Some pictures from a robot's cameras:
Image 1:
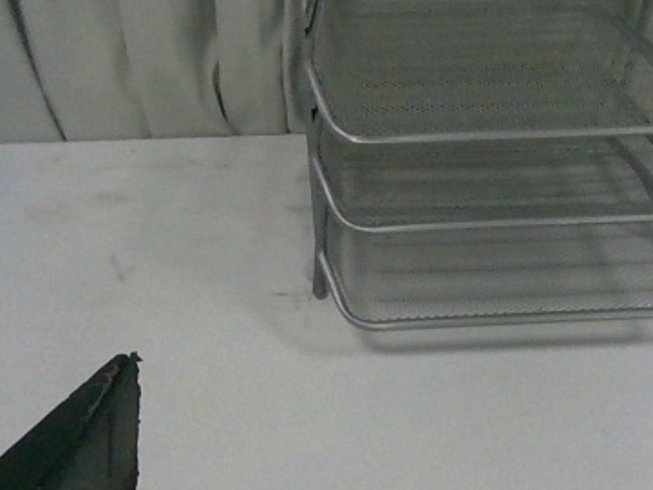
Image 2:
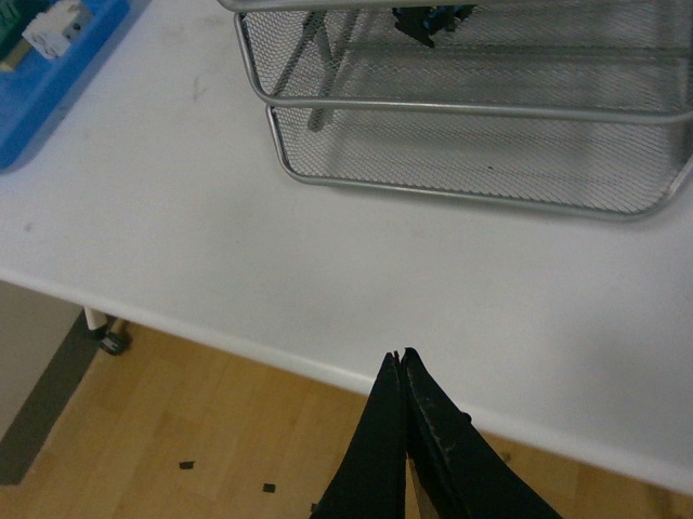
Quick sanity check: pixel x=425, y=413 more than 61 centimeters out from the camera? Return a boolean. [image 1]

False

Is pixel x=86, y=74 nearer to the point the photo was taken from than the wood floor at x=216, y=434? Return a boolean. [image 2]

True

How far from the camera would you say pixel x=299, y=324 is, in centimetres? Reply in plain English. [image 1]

About 51.1 centimeters.

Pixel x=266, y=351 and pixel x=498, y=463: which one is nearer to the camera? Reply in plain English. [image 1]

Pixel x=498, y=463, by the look of it.

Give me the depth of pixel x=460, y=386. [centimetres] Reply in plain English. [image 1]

Its depth is about 45.7 centimeters.

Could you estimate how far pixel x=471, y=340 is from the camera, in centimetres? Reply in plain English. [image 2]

I'd estimate 26.2 centimeters.

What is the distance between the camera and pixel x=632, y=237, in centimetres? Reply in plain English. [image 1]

I'd estimate 57.1 centimeters.

